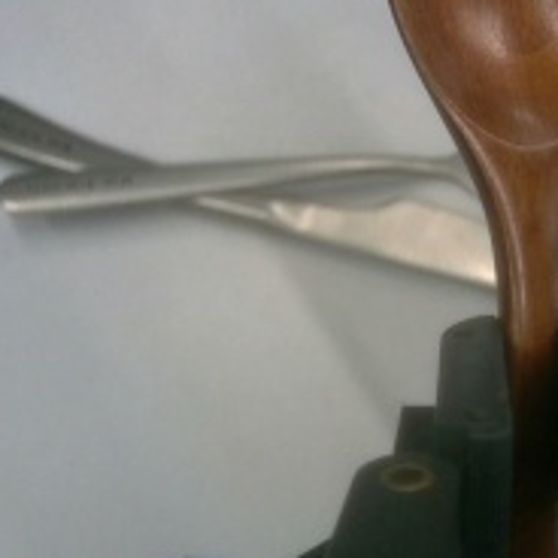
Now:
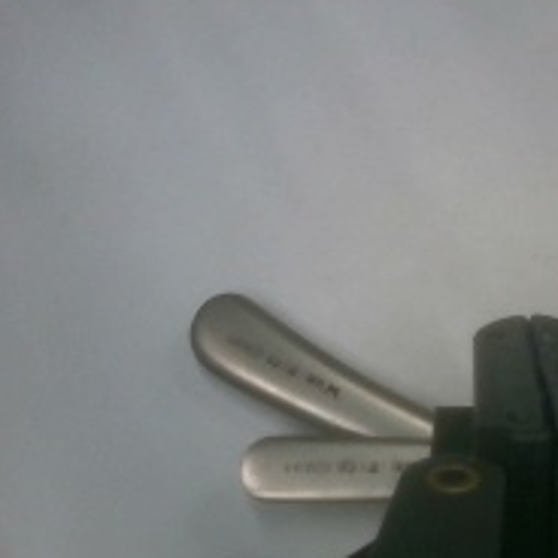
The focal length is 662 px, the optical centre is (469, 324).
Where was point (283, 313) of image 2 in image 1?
[33, 106]
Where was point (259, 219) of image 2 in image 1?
[13, 45]
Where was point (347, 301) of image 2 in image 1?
[81, 94]
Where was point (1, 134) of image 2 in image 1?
out of view
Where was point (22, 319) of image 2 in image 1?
out of view
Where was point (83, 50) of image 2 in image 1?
out of view
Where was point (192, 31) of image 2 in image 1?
out of view
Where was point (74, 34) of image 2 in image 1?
out of view
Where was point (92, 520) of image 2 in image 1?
out of view
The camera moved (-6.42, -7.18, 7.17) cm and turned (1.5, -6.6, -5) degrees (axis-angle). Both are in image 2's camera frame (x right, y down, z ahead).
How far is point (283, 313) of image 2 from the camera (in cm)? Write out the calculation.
In image 1: (33, 106)
Lens distortion: small
With the camera's turn undone = (33, 106) rotated by (-1.5, 6.6, 5) degrees = (156, 107)
Disparity in y = 107 - 313 = -206 px
Pixels from centre = 107 - 324 = -217 px
Depth = (focal length · move down - pixels from centre · move ahead) / disparity = (662 · (-7.18) - (-217) · 7.17) / (-206) = (-4753.16 - (-1555.89)) / (-206) = -3197.27 / (-206) = 15.5 cm
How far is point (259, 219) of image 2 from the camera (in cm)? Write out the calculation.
In image 1: (13, 45)
Lens distortion: small
With the camera's turn undone = (13, 45) rotated by (-1.5, 6.6, 5) degrees = (144, 50)
Disparity in y = 50 - 219 = -169 px
Pixels from centre = 50 - 324 = -274 px
Depth = (focal length · move down - pixels from centre · move ahead) / disparity = (662 · (-7.18) - (-274) · 7.17) / (-169) = (-4753.16 - (-1964.58)) / (-169) = -2788.58 / (-169) = 16.5 cm
